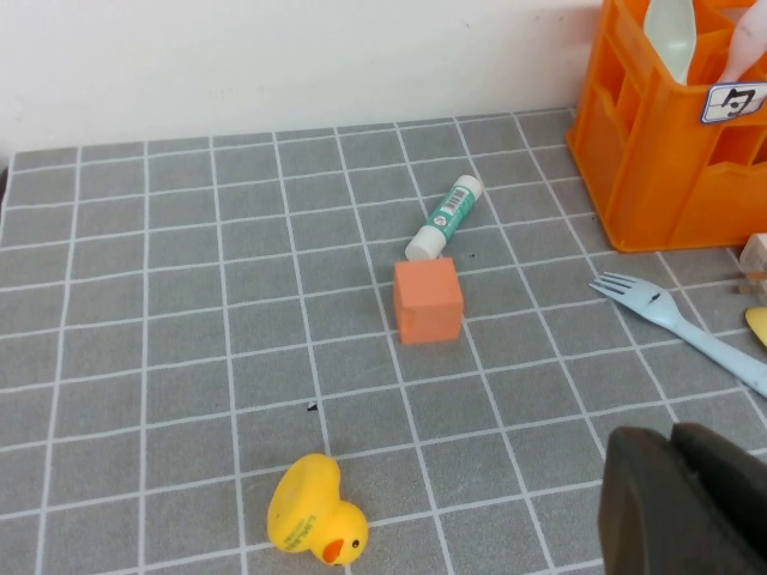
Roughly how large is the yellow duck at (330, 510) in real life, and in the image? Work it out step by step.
Physical span ≈ 4.8 cm
Endpoints: (273, 494), (366, 521)
Span in the image = √((366 - 273)² + (521 - 494)²) = 97 px
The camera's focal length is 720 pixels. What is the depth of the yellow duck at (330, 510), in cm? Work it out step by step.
Distance from the camera = focal length · physical span / span in the image = 720 · 4.8 / 97 = 35.6 cm
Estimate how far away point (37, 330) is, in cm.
45.8
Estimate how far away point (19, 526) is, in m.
0.373
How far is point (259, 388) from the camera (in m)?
0.428
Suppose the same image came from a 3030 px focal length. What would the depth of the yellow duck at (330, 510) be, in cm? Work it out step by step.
Distance from the camera = focal length · physical span / span in the image = 3030 · 4.8 / 97 = 149.9 cm
